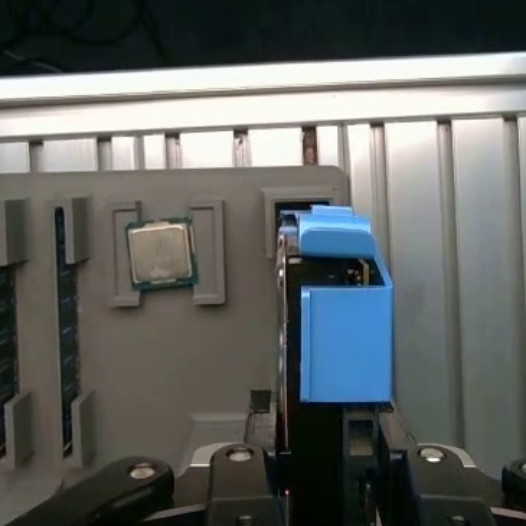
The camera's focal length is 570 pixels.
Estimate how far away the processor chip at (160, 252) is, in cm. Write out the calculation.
Physical size ~ 3.7 cm
Opposite edges: (157, 220), (165, 287)
Size in pixels = sqrt((165 - 157)**2 + (287 - 220)**2) = 67 px
Depth = focal length * physical size / size in pixels = 570 * 3.7 / 67 = 31.5 cm
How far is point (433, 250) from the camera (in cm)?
33.9
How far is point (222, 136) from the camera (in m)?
0.334
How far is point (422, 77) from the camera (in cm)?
33.5
